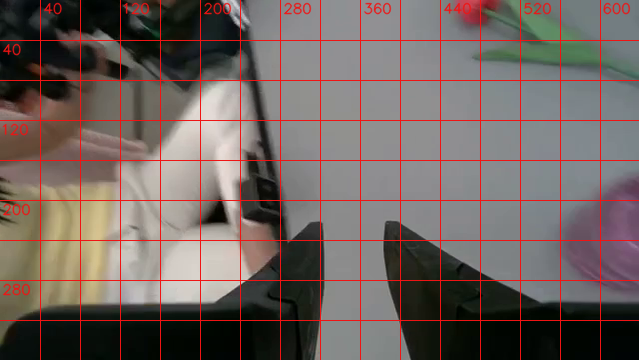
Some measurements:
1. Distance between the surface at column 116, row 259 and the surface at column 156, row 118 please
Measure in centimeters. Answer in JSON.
{"value_cm": 167.8}
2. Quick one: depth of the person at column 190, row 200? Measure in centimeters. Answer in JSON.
{"value_cm": 66.2}
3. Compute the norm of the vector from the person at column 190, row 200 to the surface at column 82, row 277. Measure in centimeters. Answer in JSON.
{"value_cm": 22.4}
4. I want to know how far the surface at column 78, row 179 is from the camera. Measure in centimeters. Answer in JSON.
{"value_cm": 158.0}
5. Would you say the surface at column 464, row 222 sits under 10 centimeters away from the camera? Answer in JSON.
{"value": false}
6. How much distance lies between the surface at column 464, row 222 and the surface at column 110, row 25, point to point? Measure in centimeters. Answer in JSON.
{"value_cm": 65.8}
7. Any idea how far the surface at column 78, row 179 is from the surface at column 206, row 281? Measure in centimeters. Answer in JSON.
{"value_cm": 142.3}
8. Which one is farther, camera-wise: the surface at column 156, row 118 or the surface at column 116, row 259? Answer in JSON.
{"value": "surface at column 156, row 118"}
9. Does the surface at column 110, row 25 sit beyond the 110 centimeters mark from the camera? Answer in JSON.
{"value": false}
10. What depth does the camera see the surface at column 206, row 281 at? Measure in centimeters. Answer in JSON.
{"value_cm": 58.7}
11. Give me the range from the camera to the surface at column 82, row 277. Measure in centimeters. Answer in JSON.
{"value_cm": 56.5}
